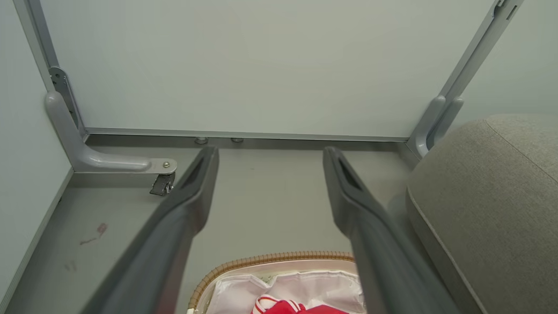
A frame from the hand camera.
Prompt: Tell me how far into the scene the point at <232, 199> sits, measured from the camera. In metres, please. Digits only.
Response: 0.654

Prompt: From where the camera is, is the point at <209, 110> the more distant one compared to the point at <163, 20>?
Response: Yes

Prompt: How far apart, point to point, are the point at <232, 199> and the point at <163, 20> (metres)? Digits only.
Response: 0.429

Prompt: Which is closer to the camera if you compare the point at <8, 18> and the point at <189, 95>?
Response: point at <8, 18>

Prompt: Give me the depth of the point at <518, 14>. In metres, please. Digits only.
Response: 0.630

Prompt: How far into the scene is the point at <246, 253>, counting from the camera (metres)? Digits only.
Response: 0.562

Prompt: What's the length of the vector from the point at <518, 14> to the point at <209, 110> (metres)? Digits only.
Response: 0.810

